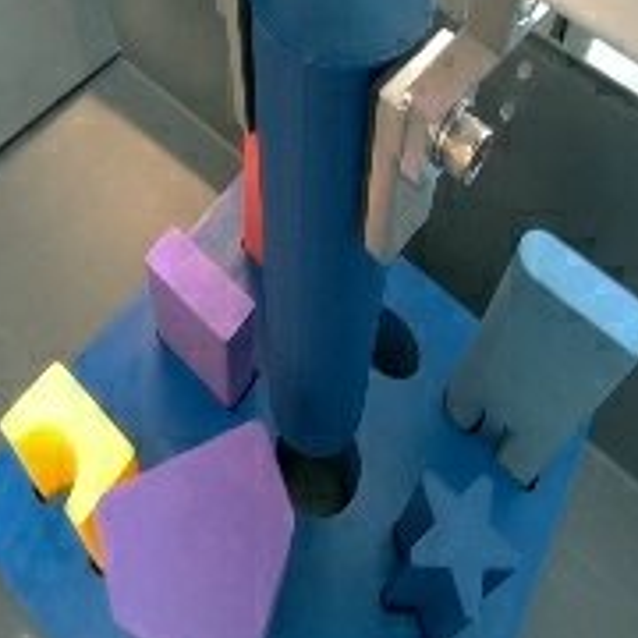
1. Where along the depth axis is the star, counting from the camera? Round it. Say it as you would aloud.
Twenty-two centimetres.
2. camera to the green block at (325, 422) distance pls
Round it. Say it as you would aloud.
Not in view.
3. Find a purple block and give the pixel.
(207, 310)
